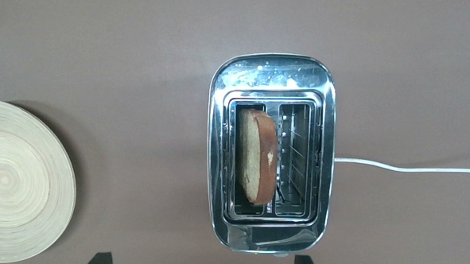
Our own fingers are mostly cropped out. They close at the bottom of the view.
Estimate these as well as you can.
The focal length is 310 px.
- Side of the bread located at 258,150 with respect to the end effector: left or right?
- Right.
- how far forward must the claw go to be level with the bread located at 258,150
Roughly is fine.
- Around 17 cm.
